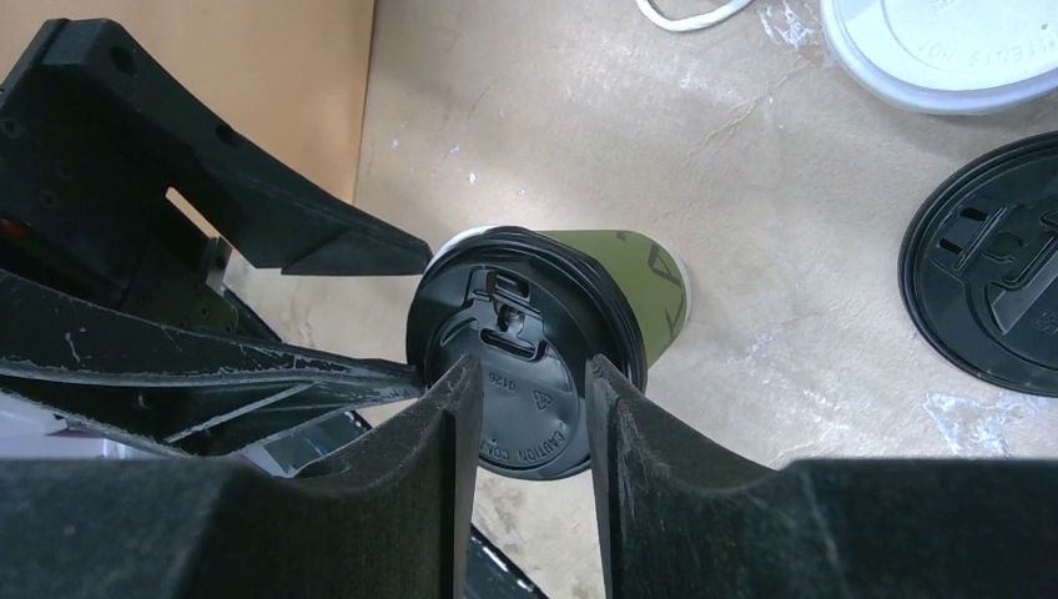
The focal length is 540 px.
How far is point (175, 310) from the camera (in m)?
0.182
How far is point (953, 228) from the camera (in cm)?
18.4
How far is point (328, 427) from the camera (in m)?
0.477
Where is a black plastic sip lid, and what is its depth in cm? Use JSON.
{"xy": [978, 255], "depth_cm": 18.2}
